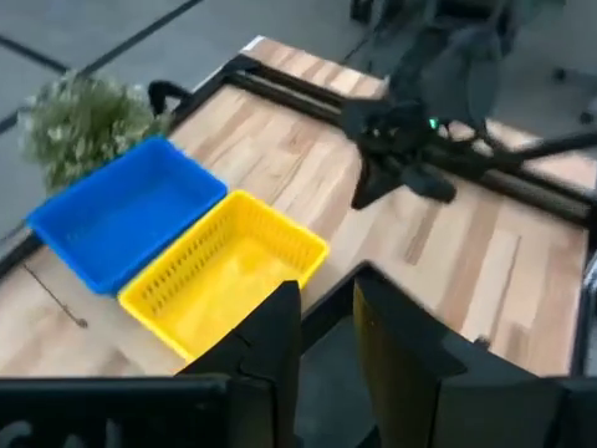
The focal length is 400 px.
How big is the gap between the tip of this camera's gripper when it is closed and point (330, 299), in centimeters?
24.3

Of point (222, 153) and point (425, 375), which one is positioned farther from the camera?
point (222, 153)

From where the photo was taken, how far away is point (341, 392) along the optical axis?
358mm

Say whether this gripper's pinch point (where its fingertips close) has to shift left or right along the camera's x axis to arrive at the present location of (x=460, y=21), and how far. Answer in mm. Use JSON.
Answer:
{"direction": "right", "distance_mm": 146}

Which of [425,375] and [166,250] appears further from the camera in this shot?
[166,250]

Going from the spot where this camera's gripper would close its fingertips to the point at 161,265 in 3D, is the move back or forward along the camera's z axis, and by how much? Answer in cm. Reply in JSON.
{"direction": "forward", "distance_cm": 23.8}

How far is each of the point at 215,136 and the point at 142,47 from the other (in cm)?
196.2

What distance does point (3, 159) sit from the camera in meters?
1.728

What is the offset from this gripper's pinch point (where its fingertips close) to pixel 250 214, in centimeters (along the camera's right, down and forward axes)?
(-5.6, -2.9, 29.3)

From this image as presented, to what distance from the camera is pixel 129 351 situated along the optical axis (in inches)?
20.12

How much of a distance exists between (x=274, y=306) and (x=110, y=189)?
38.0cm

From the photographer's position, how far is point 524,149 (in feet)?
2.092

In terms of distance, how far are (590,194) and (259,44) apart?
728mm

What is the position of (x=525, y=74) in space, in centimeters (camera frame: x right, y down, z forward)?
(131.5, -87.0, 235.9)

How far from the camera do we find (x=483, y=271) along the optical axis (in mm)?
616

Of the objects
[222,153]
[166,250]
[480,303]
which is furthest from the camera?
[222,153]

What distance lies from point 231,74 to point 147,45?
1.851 m

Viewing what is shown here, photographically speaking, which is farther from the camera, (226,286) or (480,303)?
(480,303)

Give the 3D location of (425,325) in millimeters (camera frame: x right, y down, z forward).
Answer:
(24, 19, 76)

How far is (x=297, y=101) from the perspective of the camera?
0.800 m

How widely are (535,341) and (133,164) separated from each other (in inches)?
22.17

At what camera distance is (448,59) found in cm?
35.8

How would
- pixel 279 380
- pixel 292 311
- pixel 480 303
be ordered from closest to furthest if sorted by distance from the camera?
pixel 279 380, pixel 292 311, pixel 480 303

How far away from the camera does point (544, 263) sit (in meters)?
0.635

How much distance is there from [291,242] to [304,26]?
2.524 metres

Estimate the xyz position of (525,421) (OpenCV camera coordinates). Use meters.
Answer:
(0.023, 0.020, 0.040)

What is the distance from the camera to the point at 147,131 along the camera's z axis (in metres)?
0.470
